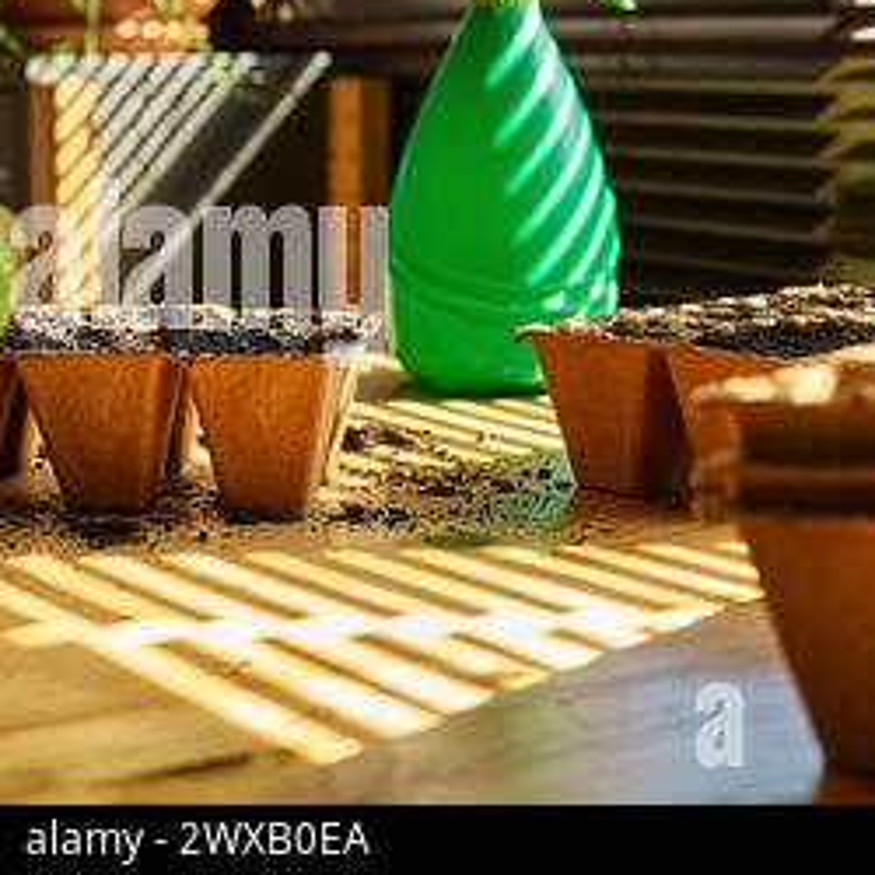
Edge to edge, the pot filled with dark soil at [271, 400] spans 7.7cm.
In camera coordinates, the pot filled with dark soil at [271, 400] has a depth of 116.0cm.
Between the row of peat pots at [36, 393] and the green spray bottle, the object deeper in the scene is the green spray bottle.
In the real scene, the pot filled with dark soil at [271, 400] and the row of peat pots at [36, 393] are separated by 9.1cm, point to point.
